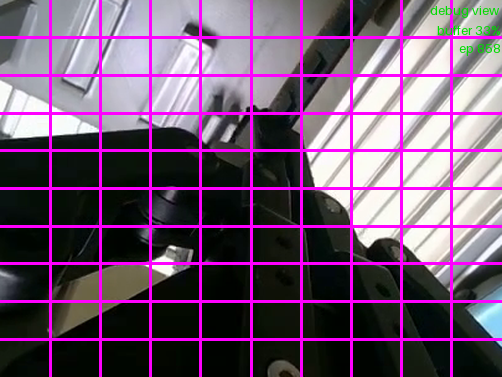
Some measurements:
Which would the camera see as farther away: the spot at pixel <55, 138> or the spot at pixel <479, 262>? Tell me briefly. The spot at pixel <479, 262>.
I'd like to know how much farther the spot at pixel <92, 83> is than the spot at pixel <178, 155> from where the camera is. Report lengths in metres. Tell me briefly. 0.150m behind.
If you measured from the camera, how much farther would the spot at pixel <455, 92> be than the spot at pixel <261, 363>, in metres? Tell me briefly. The spot at pixel <455, 92> sits 0.201m further back.
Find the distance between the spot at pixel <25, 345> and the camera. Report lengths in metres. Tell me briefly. 0.067m.
